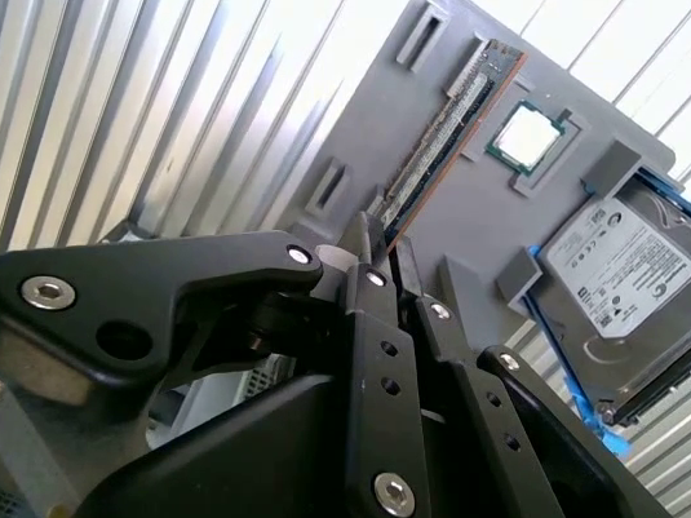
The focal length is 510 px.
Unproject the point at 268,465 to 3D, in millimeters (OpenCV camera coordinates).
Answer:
(-10, 27, 66)

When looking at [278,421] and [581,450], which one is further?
[581,450]

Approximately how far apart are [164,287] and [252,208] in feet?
0.98

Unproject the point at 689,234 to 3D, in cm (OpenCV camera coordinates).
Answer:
(17.5, -1.2, 25.5)

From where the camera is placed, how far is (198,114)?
34.4 cm

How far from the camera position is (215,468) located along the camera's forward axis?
0.204 ft

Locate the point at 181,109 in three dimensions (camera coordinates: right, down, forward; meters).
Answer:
(-0.109, -0.100, 0.343)

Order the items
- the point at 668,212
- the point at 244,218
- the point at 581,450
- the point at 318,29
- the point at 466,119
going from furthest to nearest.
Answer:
the point at 244,218 → the point at 318,29 → the point at 668,212 → the point at 466,119 → the point at 581,450

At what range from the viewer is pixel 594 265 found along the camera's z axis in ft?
1.00

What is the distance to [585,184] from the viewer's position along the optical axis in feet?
1.14

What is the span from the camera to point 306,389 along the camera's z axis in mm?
83

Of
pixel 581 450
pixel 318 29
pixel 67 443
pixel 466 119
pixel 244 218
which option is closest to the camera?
pixel 67 443

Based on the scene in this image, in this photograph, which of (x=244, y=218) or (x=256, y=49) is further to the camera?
(x=244, y=218)

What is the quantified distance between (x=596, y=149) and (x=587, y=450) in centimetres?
28.9

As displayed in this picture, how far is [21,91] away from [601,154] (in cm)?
38.9

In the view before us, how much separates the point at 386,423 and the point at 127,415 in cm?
3.5

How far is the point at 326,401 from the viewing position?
0.272 ft

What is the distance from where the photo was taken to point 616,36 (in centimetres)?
30.9

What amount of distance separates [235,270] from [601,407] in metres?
0.24

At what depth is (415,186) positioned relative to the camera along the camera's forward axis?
0.476 feet

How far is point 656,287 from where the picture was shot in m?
0.26

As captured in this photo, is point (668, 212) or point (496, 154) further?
point (496, 154)

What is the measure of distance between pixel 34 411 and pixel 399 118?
0.30 meters
